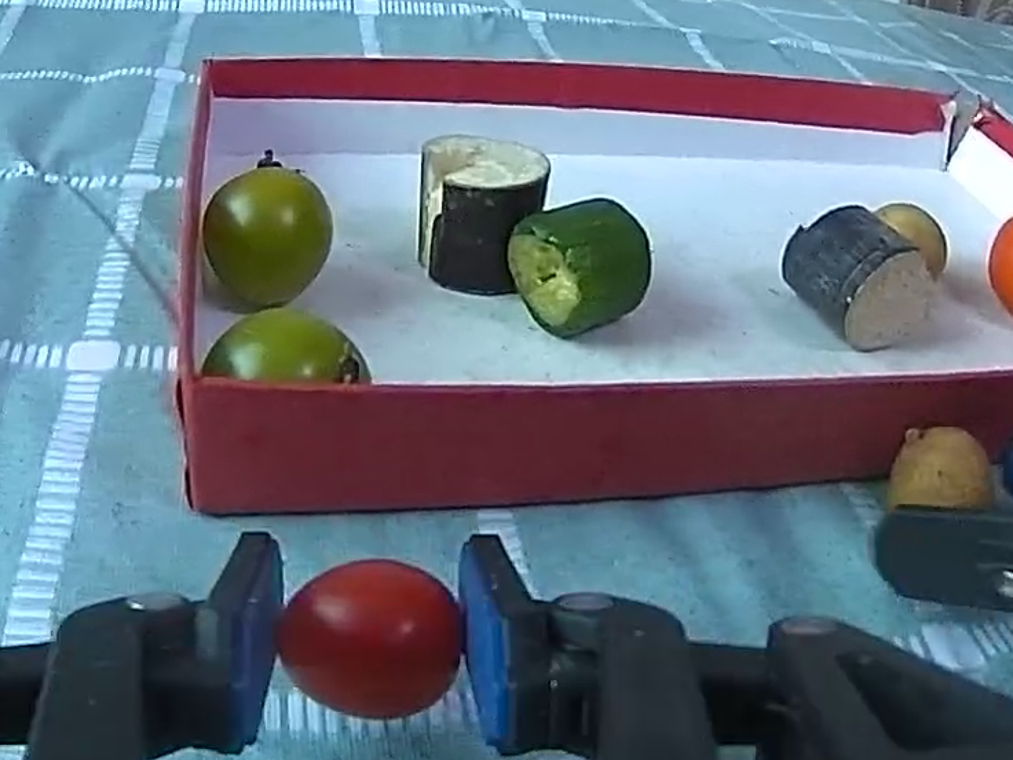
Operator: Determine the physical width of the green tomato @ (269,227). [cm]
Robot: about 3.5 centimeters
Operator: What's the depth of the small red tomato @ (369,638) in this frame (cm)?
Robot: about 13.3 centimeters
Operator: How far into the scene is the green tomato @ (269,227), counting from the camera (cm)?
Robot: about 25.8 centimeters
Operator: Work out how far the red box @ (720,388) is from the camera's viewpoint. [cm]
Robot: about 19.8 centimeters
